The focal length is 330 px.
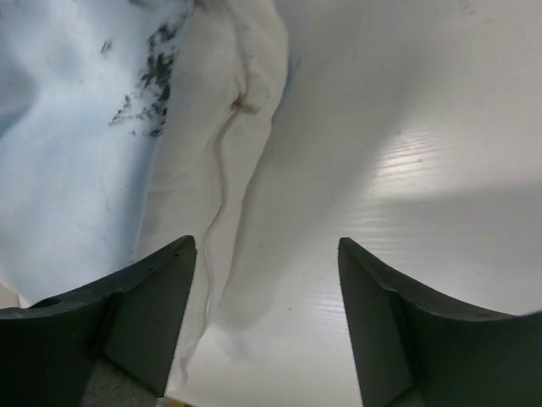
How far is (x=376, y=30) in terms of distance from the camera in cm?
22.9

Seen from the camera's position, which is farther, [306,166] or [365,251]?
[306,166]

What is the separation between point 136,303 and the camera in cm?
9.0

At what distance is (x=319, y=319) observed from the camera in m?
0.286

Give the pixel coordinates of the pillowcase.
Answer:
[68, 144]

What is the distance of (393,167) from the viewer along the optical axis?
0.235 meters

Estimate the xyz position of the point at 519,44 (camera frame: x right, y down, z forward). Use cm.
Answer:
(13.4, -8.7, 18.9)

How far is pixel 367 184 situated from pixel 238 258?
147 millimetres

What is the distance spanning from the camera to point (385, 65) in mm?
229

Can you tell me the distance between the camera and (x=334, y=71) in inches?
9.83

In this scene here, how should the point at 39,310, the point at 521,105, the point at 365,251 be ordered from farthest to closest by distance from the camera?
the point at 521,105, the point at 365,251, the point at 39,310

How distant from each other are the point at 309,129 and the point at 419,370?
221 millimetres

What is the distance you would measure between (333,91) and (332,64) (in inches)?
0.77

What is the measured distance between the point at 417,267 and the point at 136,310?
7.80 inches

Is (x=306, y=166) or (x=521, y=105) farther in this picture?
(x=306, y=166)

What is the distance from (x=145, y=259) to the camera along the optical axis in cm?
11.4

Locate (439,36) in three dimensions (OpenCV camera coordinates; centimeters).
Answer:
(9.9, -10.2, 20.9)

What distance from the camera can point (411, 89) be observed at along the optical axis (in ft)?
0.729
